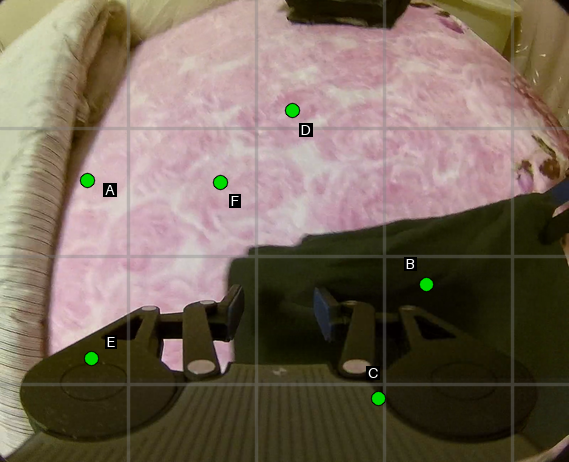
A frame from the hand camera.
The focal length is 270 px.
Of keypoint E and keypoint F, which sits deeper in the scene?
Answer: Keypoint F is further.
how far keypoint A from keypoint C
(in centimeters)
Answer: About 44.4cm apart.
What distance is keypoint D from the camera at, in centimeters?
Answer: Roughly 26.5cm from the viewpoint.
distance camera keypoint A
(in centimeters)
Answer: Approximately 32.4cm.
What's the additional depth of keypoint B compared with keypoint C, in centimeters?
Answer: That's about 9.5cm.
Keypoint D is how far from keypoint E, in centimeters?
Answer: They're about 27.9cm apart.
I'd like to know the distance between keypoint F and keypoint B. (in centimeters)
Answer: About 20.2cm, straight-line.
